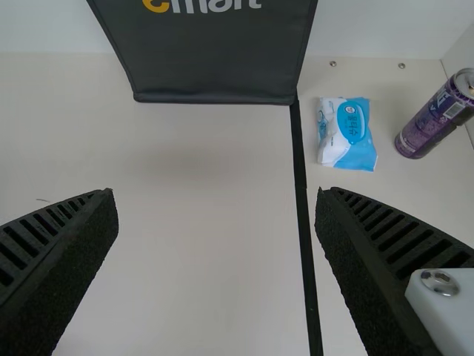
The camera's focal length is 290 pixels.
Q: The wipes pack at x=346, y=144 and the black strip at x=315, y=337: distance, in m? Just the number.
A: 0.278
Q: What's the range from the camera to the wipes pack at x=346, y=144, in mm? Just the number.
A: 448
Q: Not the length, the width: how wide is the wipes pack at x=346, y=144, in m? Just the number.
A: 0.082
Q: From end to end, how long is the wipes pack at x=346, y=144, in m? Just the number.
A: 0.116
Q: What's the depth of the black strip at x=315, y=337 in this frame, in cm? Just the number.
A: 38.2
